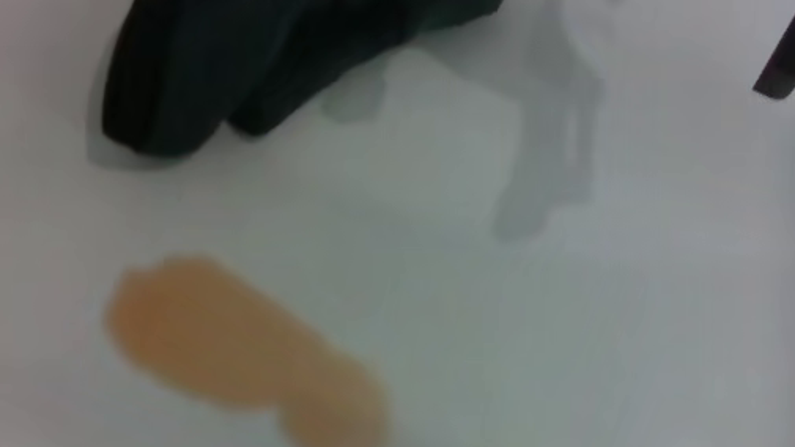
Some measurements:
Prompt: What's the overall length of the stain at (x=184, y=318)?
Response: ~8.0 centimeters

